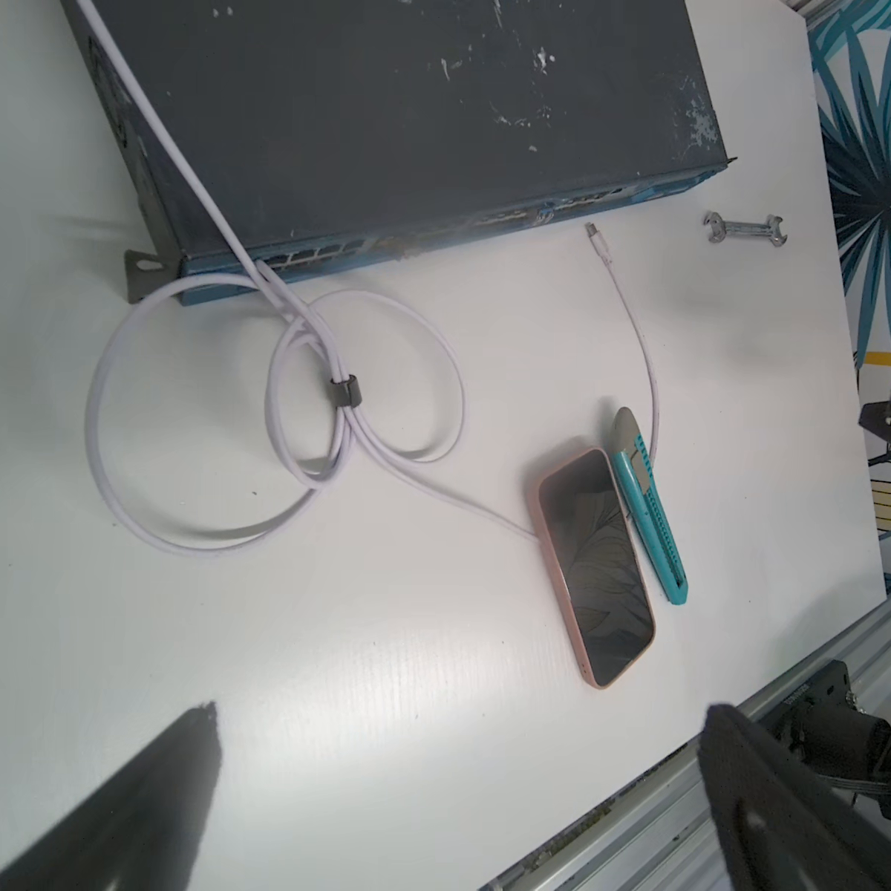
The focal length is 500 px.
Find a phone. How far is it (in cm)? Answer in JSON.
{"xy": [575, 503], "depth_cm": 34.4}
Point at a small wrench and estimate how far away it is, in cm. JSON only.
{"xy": [723, 227], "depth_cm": 48.9}
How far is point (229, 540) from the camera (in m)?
0.239
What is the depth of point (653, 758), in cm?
37.8
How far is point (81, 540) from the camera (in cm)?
20.9
